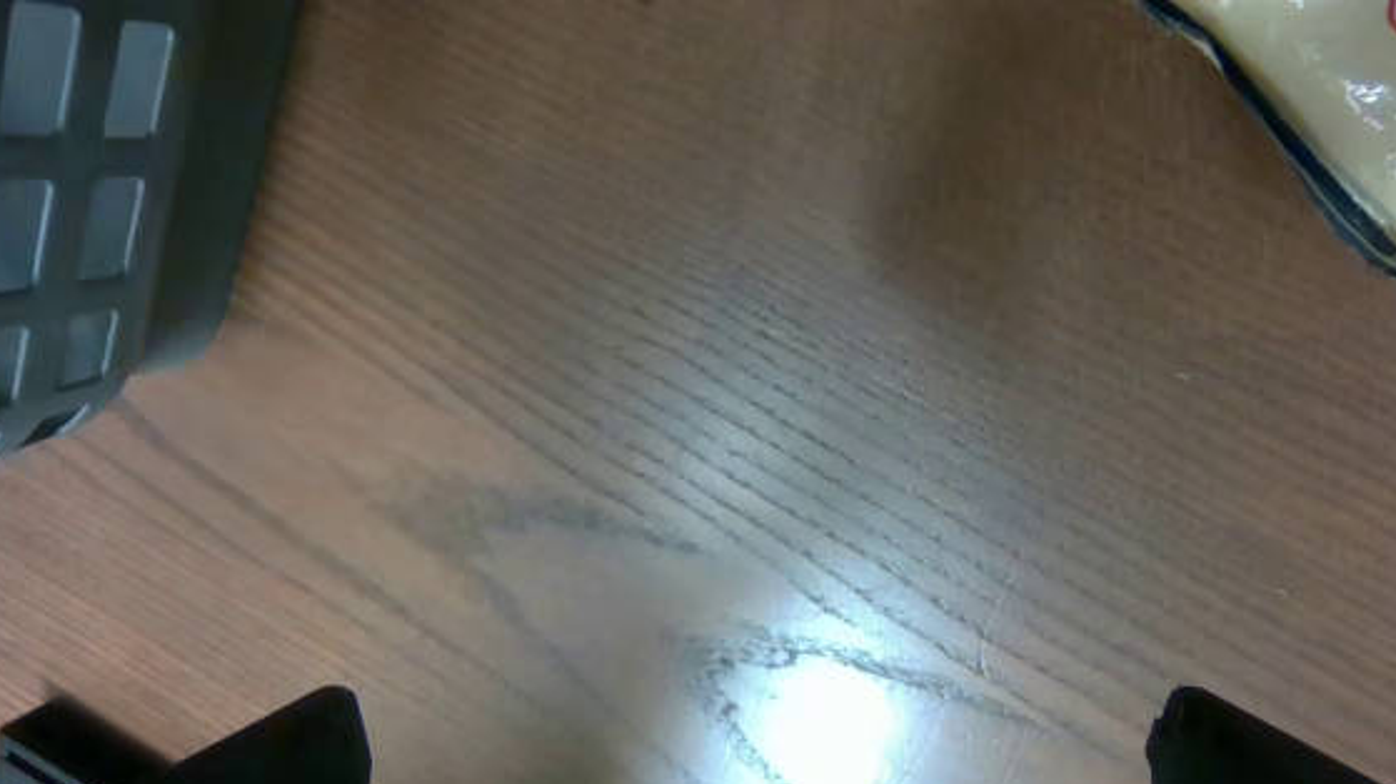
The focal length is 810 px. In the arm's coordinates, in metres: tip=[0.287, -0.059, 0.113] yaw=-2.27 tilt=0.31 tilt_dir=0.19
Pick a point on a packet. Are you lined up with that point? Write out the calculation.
Packet: pixel (1389, 86)
Going straight down, the gripper lands at: (862, 458)
Error right in the picture ≈ 0.088 m
Error up in the picture ≈ 0.082 m
Picture right, in the arm's axes = (cos(yaw), sin(yaw)) = (cos(-2.27), sin(-2.27)) = (-0.644, -0.765)
Picture up, in the arm's axes = (-sin(yaw), cos(yaw)) = (0.765, -0.644)
Move = error right × picture right + error up × picture up = 0.088 × (-0.644, -0.765) + 0.082 × (0.765, -0.644) = (0.006, -0.120) m
New position = tip + move = (0.287, -0.059) + (0.006, -0.120) = (0.293, -0.179) m
Distance to move = √(0.006² + (-0.120)²) = 0.120 m
Lined up (within 0.02 m)? 0.120 ≥ 0.02, so no
